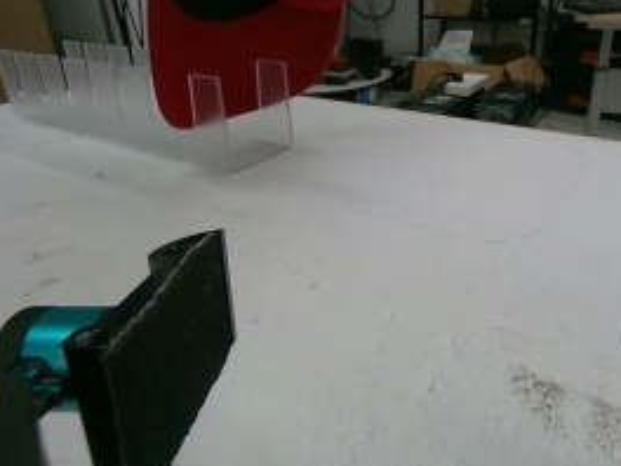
Would point <194, 151> be farther from the viewpoint than point <426, 269>? Answer in JSON. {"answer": true}
In this picture, how far from the camera is point <22, 88>, in centimeters? Answer in JSON. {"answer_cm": 50.9}
dist point <473, 116> to point <194, 151>, in centimeters? Answer in JSON. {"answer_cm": 157.7}
Which is the far one, point <426, 394> or point <415, 151>? Answer in JSON. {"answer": "point <415, 151>"}
What's the depth to point <36, 297>, in centimeters? Answer in JSON. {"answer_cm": 25.2}
